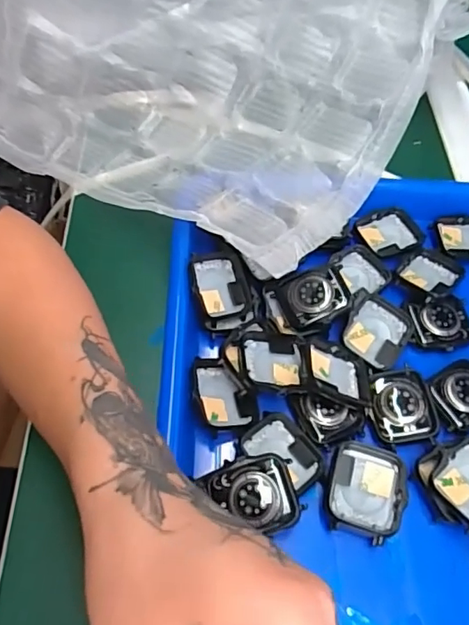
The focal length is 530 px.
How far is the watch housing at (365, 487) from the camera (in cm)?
27.9
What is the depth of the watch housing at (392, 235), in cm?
38.7
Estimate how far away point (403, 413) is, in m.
0.30
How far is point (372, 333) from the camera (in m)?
0.33
